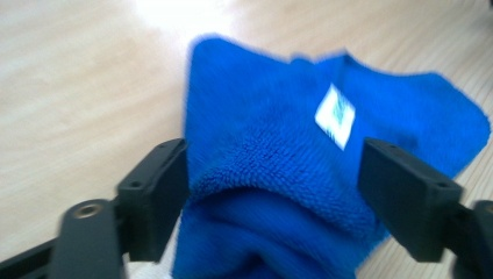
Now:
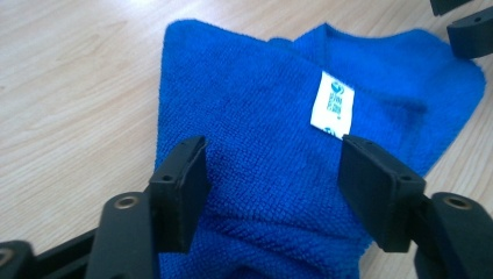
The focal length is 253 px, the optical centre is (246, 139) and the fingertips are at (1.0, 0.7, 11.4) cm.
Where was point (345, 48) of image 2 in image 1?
[361, 78]
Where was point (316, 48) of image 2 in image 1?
[332, 70]
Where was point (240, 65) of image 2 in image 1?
[257, 78]
